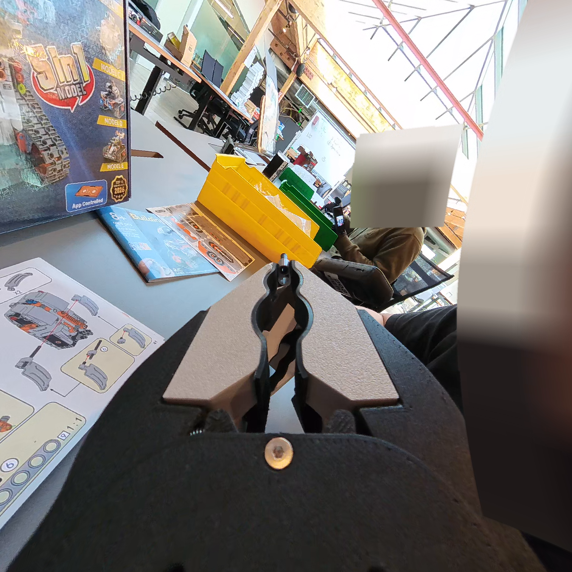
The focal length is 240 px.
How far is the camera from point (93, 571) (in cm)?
3.7

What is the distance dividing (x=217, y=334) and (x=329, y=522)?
0.059m

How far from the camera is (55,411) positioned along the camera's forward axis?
148mm

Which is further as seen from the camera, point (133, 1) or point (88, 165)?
point (133, 1)

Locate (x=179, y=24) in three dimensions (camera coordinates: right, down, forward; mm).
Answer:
(-2139, -5270, 4832)

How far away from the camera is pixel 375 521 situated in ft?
0.136

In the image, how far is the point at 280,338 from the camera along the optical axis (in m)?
0.262

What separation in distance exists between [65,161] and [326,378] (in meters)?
0.279

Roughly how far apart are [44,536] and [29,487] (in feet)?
0.415

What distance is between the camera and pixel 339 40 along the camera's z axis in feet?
16.025

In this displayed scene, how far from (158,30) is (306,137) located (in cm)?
201.5

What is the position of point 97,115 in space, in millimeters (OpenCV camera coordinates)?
(-177, -160, 225)

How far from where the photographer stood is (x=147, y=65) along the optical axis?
4561mm

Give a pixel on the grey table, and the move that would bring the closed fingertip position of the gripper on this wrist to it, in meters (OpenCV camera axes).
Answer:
(92, 248), offset (-0.201, -0.025, 0.098)

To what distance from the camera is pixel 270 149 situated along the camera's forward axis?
4.364 feet

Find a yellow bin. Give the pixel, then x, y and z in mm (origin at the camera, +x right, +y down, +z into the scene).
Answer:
[256, 213], at (-60, -151, 500)

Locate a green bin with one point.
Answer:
(306, 201)

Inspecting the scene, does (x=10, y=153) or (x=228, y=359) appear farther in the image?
(x=10, y=153)

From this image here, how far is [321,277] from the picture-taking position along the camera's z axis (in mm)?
310

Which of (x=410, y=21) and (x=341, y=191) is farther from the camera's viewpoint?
(x=410, y=21)

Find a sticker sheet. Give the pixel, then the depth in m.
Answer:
(213,238), 0.436 m

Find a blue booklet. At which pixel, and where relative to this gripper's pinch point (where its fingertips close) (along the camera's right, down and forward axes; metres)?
(148,241), offset (-0.176, -0.043, 0.157)

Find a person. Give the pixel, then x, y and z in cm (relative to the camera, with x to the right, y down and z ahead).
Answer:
(387, 248), at (43.7, -16.4, 103.7)
